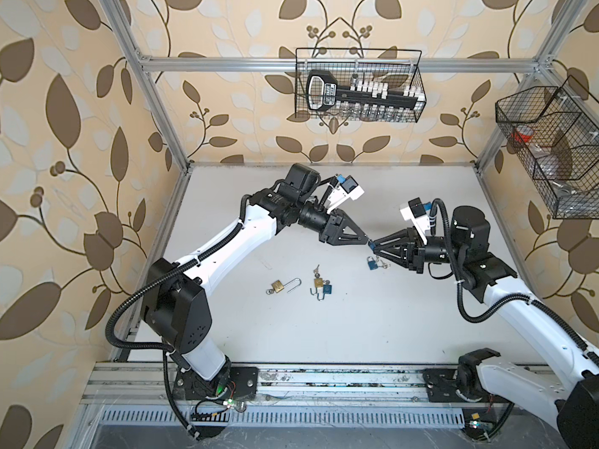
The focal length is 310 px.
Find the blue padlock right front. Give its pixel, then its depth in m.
(371, 265), 0.953 m
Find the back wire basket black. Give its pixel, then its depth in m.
(398, 68), 0.925 m
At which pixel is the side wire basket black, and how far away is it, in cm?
(584, 165), 74.0 cm
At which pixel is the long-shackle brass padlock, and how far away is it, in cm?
(277, 286), 91.0 cm
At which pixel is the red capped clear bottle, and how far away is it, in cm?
(523, 133), 89.1 cm
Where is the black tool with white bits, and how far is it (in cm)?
(324, 93), 86.3 cm
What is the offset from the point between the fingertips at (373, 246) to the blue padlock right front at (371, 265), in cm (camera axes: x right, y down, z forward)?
4.4, 9.7, 25.7
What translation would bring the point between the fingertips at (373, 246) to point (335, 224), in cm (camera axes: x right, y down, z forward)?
-8.9, -5.5, -4.6
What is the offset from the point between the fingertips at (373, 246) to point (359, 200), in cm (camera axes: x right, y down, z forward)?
-3.6, -10.5, -3.5
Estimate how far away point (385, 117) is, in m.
0.904
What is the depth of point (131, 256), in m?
0.934
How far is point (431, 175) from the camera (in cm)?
119.0
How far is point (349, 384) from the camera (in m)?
0.763
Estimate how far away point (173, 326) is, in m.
0.448
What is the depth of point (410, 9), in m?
0.834
